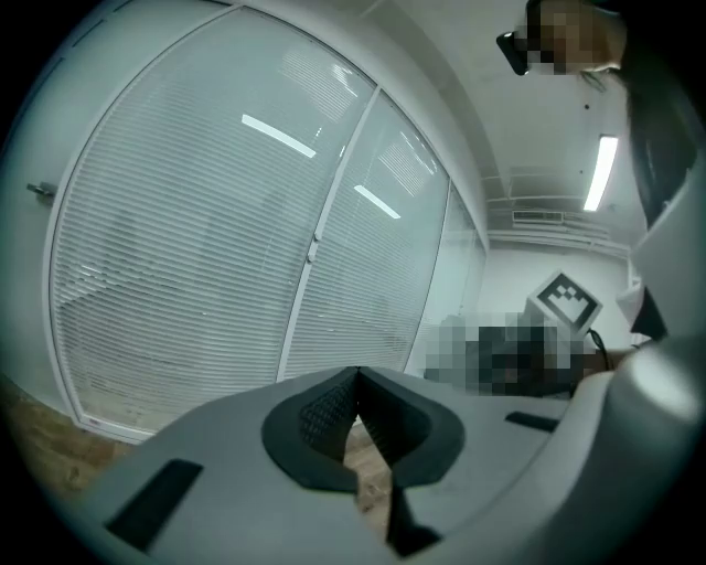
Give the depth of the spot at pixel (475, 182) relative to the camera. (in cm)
approx. 217 cm
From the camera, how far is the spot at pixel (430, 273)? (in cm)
approx. 143 cm
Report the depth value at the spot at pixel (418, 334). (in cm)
approx. 146 cm
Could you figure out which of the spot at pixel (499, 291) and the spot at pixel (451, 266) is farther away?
the spot at pixel (499, 291)
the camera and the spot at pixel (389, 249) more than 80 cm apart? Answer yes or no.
yes
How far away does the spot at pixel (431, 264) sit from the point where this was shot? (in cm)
approx. 143 cm
